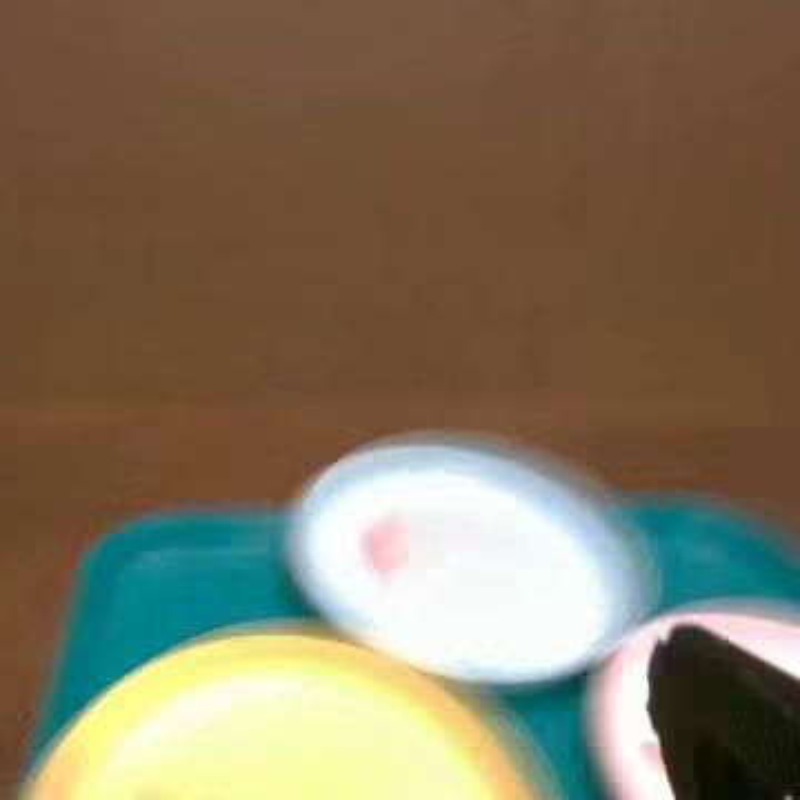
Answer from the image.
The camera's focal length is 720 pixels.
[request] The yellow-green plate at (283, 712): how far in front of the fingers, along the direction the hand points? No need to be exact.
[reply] 15 centimetres
